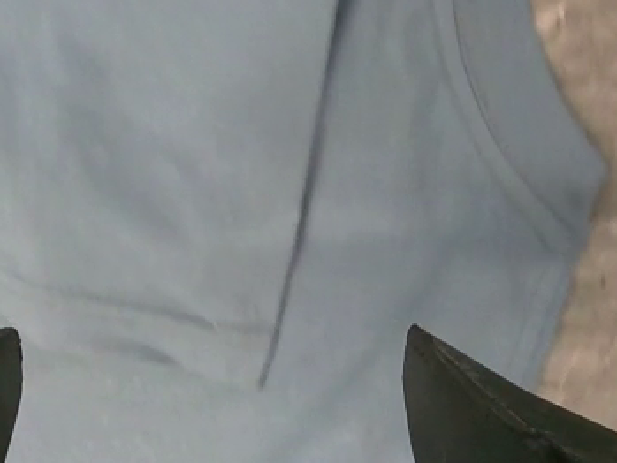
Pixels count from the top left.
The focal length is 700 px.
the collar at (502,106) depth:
8.6 inches
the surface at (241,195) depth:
9.3 inches
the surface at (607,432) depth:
3.7 inches
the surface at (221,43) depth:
8.9 inches
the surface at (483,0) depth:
8.4 inches
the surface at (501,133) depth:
8.7 inches
